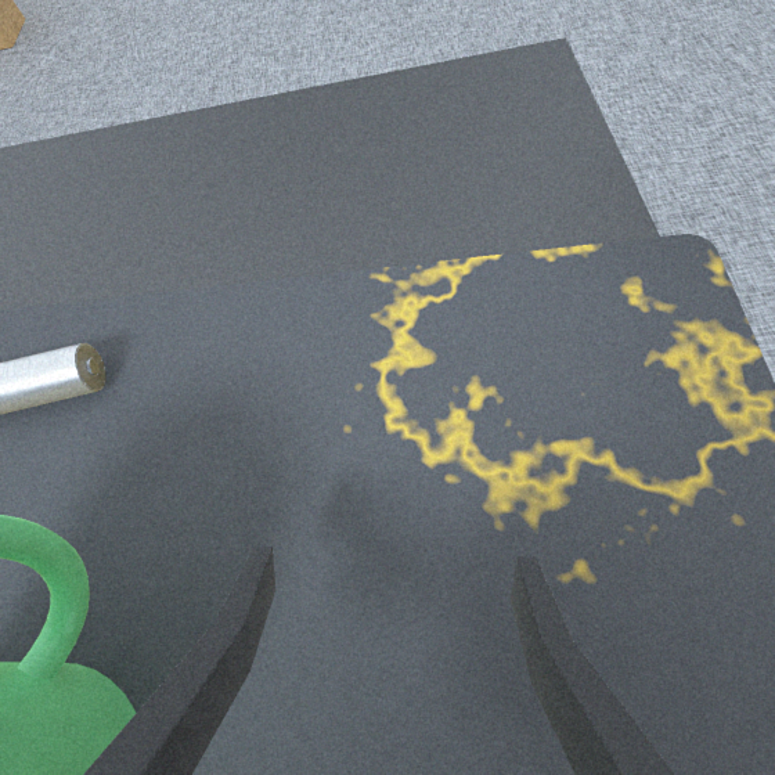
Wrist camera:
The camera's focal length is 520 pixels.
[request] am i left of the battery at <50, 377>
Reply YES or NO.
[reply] NO.
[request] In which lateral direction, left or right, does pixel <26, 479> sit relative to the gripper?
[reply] left
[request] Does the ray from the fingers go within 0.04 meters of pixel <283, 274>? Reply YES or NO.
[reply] NO.
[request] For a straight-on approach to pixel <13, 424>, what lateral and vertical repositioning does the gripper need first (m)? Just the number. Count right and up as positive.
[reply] [-0.165, 0.006]
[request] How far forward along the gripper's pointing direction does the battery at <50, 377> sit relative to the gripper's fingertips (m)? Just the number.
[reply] 0.074
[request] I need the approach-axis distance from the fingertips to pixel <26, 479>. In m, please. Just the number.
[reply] 0.058
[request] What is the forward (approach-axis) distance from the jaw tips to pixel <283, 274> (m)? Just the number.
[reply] 0.128
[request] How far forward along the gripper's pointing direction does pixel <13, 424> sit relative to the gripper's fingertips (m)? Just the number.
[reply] 0.079
